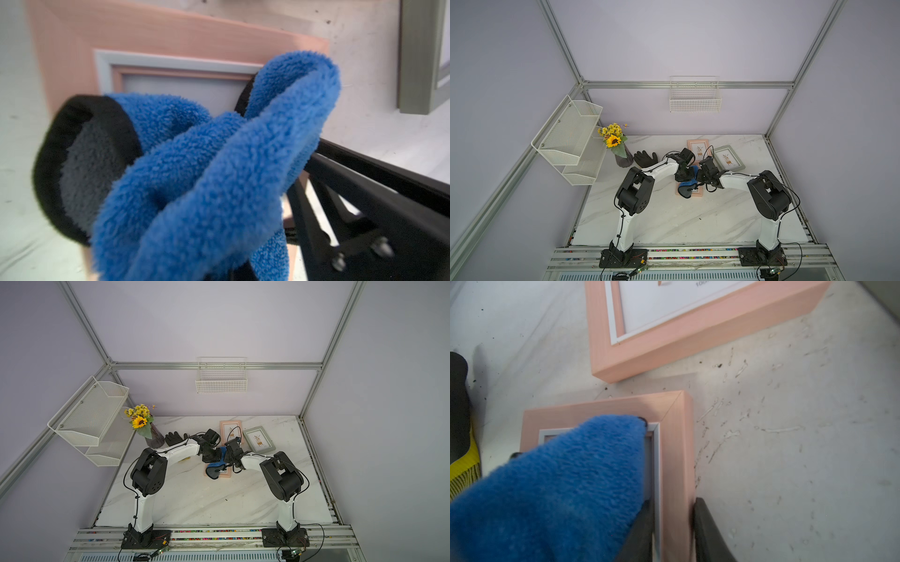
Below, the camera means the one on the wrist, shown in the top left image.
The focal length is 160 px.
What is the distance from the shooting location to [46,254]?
0.090 m

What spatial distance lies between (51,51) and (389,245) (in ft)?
0.530

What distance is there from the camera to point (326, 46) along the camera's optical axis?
0.119 m

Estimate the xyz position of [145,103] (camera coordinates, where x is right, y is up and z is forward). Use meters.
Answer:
(-0.034, 0.014, 0.069)

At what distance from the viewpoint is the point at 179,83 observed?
0.093m

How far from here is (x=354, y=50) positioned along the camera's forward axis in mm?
131

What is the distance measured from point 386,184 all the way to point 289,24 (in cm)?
10.8

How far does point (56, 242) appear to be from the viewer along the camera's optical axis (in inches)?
3.53

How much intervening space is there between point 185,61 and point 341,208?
13.7cm

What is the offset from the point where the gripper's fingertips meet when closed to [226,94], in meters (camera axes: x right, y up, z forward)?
(0.003, 0.078, 0.009)

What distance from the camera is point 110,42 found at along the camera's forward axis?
3.07 inches

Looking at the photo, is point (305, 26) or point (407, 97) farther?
point (407, 97)

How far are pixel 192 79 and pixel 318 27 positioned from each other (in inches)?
3.93

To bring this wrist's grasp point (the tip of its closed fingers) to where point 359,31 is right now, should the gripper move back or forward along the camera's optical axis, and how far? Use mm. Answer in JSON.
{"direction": "forward", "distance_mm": 33}

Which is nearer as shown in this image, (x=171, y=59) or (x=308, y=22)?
(x=171, y=59)

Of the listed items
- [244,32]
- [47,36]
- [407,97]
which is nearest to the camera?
[47,36]

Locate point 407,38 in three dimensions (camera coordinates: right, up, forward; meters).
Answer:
(0.171, 0.087, 0.145)

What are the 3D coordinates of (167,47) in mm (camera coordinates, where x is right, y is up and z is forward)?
(-30, 46, 87)

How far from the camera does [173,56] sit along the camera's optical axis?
88 millimetres

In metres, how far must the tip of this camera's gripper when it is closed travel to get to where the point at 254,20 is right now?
0.121

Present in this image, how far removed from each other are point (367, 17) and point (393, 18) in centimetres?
3.4

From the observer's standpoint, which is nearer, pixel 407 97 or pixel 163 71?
pixel 163 71

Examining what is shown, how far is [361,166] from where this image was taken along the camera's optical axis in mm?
97

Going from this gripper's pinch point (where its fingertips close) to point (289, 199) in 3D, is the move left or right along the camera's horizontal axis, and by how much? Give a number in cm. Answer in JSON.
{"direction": "right", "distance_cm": 4.2}

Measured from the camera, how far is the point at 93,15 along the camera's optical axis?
0.074 m

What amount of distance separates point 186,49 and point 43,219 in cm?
11.7

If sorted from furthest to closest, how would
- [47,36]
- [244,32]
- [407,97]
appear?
1. [407,97]
2. [244,32]
3. [47,36]
